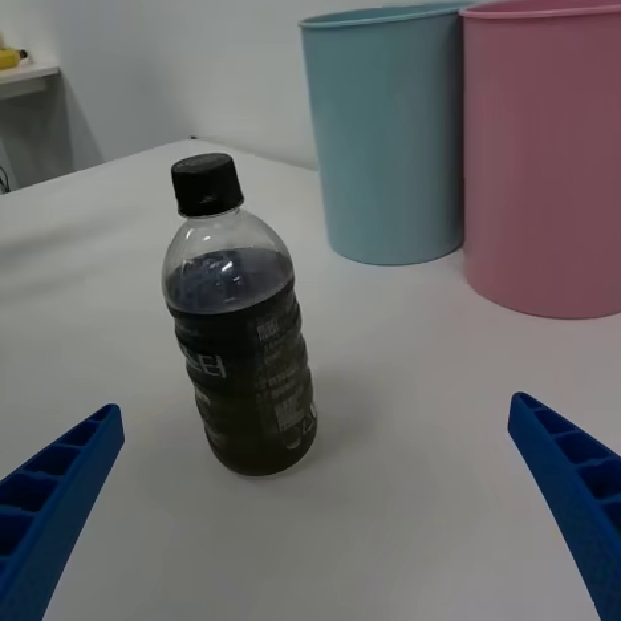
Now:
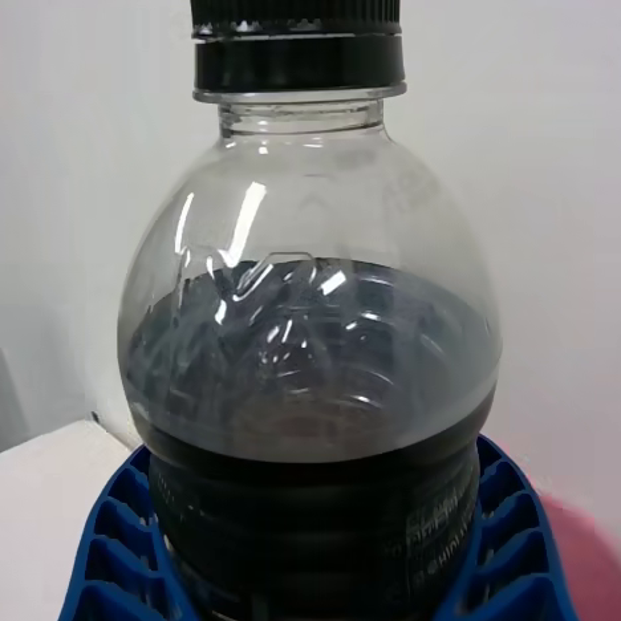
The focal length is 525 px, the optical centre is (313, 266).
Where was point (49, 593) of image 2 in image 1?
hidden
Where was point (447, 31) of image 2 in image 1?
out of view
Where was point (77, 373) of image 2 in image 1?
[172, 103]
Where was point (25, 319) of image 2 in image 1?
[113, 71]
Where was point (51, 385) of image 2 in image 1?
[142, 132]
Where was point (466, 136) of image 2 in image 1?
out of view
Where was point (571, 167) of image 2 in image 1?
out of view
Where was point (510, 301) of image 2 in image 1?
out of view
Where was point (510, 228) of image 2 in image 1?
out of view
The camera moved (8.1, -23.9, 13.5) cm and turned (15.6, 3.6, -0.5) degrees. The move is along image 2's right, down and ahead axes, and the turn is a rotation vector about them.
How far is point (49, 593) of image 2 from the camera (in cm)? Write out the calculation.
In image 1: hidden, so can't triangulate
Depth by eye: about 55.2 cm
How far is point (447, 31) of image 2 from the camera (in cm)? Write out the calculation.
In image 1: out of view, so can't triangulate
Depth by eye: about 30.4 cm
